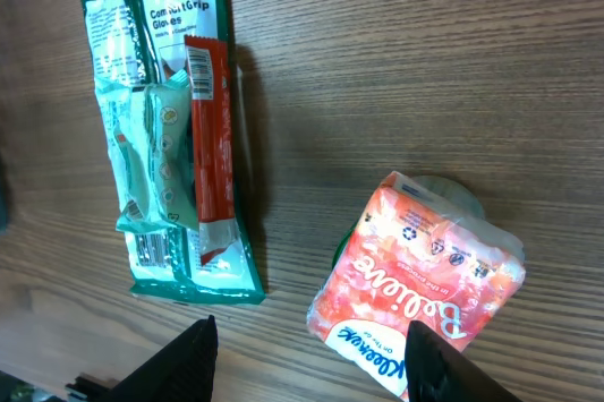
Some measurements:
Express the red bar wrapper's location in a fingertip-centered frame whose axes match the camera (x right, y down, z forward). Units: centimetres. (-6.6, -8.0, 15.2)
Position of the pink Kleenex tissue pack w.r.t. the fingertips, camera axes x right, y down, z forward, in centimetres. (3.6, -1.1, 3.0)
